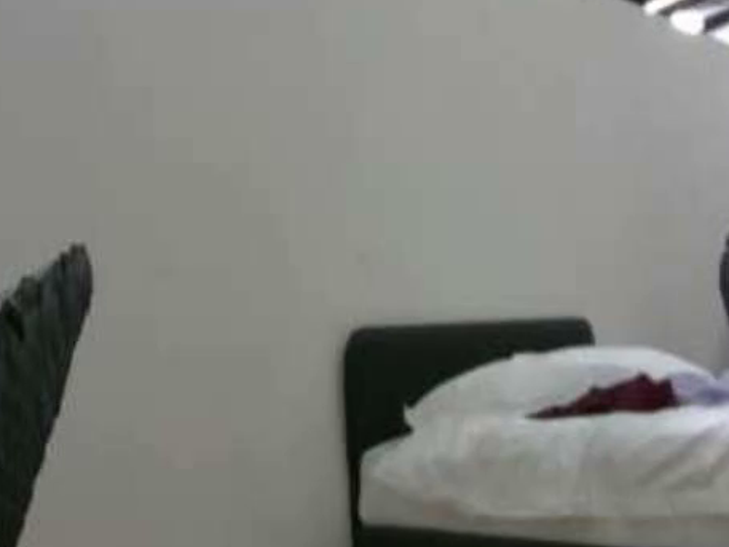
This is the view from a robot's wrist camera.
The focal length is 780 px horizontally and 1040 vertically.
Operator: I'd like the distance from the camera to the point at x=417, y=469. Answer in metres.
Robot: 2.37 m
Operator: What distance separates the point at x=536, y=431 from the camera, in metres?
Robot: 2.09 m
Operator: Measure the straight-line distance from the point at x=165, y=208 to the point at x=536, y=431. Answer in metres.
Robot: 1.15 m
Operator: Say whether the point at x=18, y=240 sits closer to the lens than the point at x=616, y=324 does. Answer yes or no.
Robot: yes
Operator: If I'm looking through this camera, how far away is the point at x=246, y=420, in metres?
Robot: 2.37 m
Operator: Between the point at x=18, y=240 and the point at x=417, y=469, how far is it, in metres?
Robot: 1.23 m
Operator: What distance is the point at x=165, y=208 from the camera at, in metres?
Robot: 2.27 m
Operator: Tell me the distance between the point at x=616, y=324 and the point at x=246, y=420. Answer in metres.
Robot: 1.98 m
